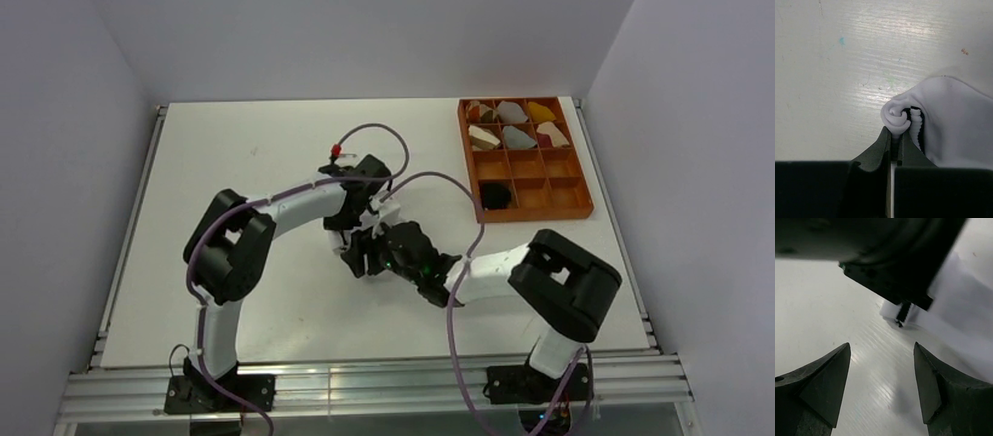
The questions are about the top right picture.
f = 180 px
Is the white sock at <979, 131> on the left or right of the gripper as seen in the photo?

right

